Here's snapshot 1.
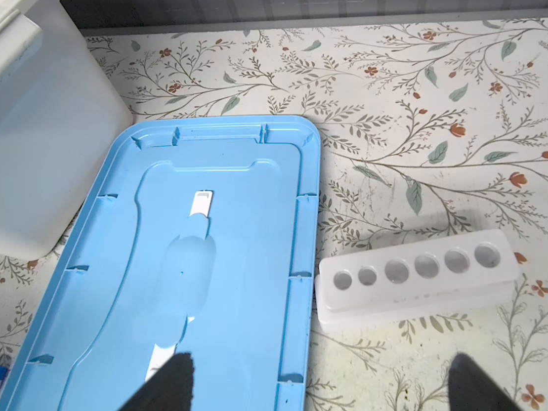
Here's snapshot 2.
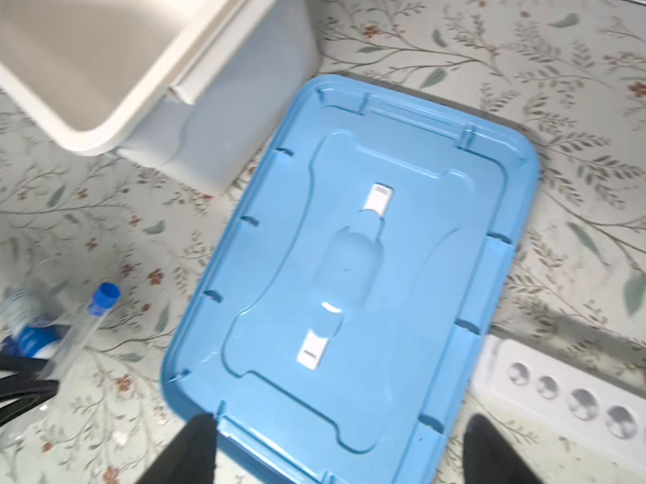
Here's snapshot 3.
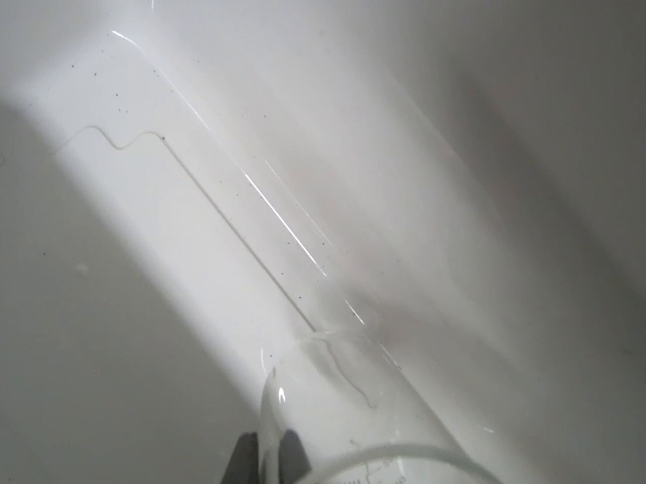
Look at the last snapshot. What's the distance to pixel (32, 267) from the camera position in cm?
14.3 centimetres.
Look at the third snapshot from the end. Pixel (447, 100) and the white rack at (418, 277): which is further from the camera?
Pixel (447, 100).
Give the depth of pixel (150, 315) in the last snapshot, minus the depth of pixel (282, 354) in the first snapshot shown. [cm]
-12.3 centimetres.
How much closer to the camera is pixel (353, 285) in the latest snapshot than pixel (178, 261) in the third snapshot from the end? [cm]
16.4 centimetres.
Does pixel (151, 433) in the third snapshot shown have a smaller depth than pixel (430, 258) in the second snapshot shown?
Yes.
